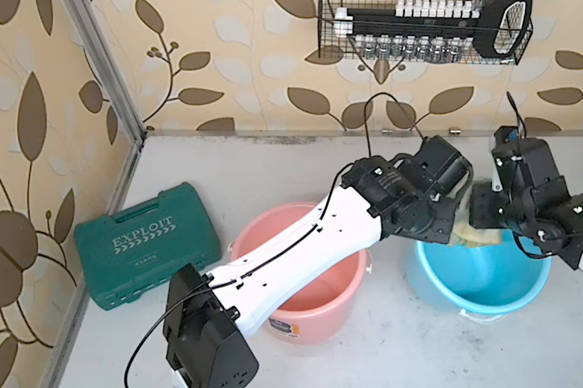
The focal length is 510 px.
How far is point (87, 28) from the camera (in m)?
1.01
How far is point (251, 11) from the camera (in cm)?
101.5
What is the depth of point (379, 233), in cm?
53.4
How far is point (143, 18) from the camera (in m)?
1.03
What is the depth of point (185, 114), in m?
1.23
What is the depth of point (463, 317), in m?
0.74
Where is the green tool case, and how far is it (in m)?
(126, 254), 0.962 m
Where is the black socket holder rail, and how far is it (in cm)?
(441, 30), 87.1 cm
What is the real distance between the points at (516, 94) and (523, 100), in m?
0.03
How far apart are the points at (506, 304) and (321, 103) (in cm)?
65.2
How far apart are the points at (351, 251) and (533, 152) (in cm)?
24.5
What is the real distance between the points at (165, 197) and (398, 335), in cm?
54.4
